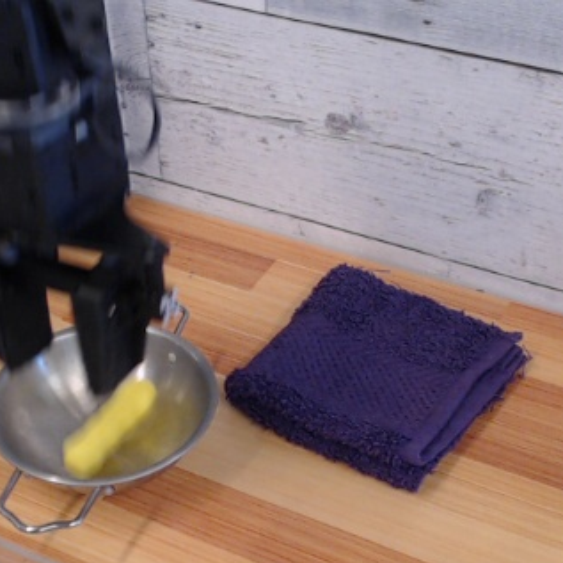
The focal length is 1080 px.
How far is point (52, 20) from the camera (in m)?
0.33
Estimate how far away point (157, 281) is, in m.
0.36
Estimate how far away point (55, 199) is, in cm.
35.9
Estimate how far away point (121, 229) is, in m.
0.37
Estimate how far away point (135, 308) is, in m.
0.37
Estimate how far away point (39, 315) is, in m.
0.42
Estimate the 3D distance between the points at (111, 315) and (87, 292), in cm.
1.1
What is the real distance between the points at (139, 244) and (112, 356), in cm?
4.4
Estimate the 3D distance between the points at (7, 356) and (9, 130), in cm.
10.3
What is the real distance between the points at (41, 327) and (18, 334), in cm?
1.3
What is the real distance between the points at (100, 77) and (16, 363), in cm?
11.6
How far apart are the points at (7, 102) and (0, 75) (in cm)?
0.9
